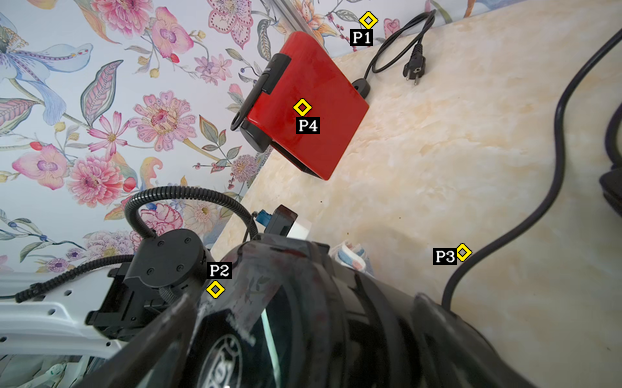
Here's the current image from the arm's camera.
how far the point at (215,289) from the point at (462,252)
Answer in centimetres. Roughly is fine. 26
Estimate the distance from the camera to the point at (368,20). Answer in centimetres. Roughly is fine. 55
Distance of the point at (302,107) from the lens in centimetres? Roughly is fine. 40
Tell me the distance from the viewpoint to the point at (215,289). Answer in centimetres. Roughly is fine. 10
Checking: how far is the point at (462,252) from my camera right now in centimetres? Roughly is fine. 24
